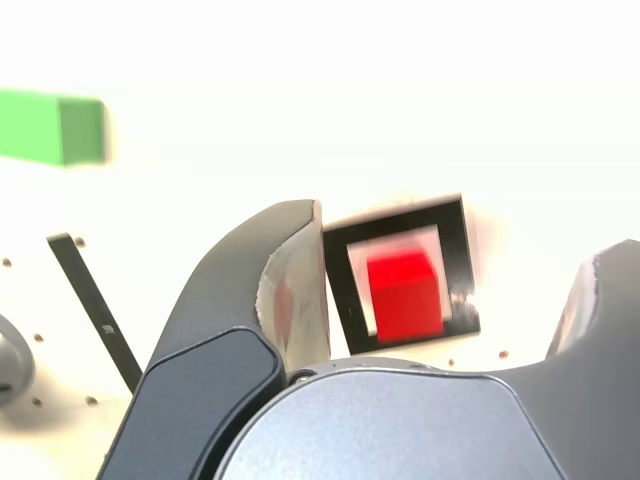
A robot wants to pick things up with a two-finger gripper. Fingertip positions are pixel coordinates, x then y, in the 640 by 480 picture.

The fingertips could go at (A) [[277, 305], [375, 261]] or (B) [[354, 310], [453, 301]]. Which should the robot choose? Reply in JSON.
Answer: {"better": "B", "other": "finger_hits_object"}

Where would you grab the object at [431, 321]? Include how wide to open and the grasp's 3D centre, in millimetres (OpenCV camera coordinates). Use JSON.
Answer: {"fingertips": [[356, 297], [449, 282]], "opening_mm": 64, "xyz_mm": [58, 34, 267]}

